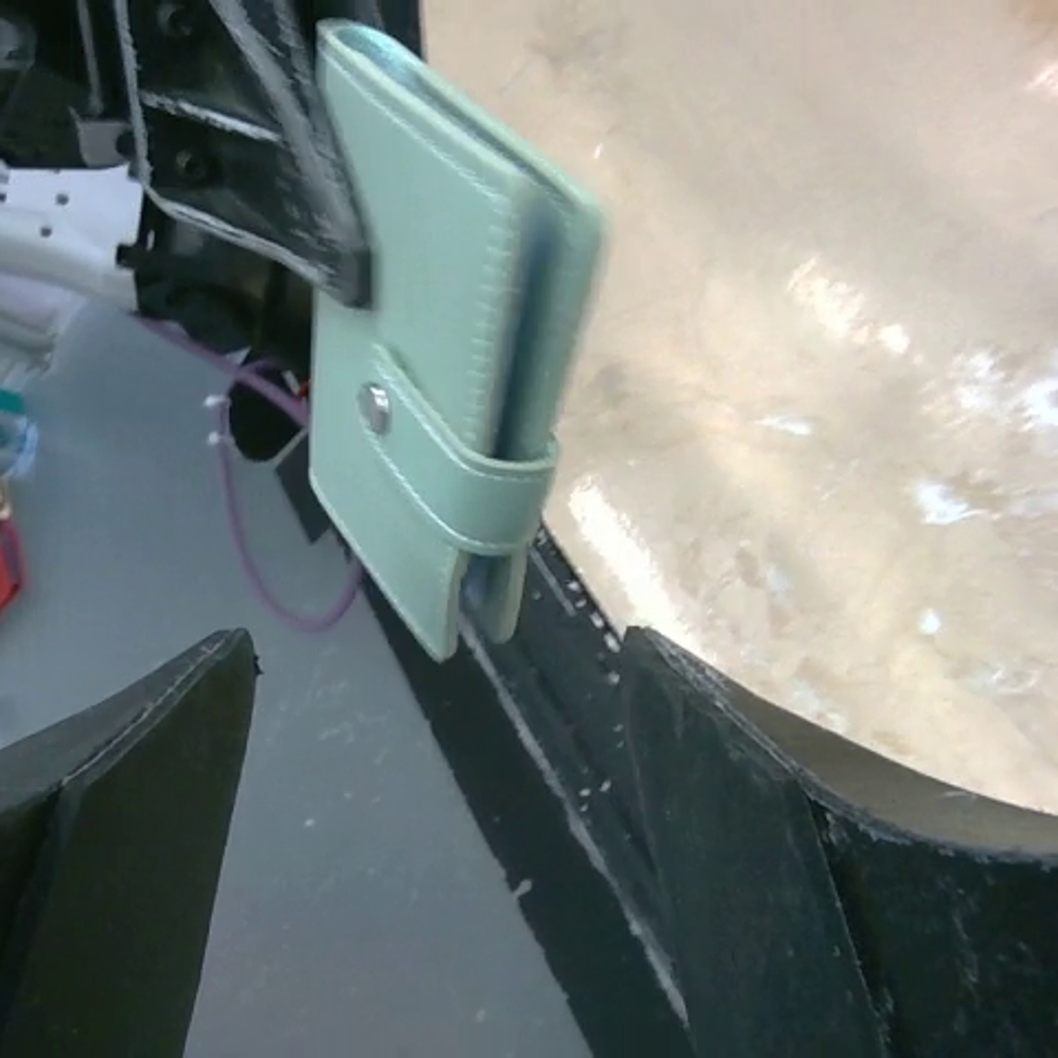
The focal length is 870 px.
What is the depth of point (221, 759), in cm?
12.5
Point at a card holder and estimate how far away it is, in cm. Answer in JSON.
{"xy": [435, 380], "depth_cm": 14.9}
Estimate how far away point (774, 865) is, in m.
0.08
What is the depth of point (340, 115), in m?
0.16
